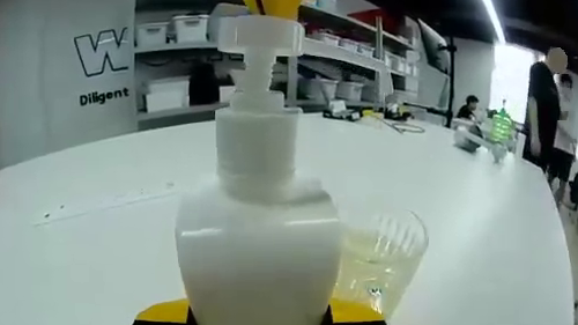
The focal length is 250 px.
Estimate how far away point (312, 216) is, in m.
0.076
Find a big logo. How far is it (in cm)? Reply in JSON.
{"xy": [101, 52], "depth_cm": 179.8}
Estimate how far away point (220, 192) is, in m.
0.083
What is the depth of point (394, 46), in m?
3.220
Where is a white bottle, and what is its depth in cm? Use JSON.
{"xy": [258, 234], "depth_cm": 7.2}
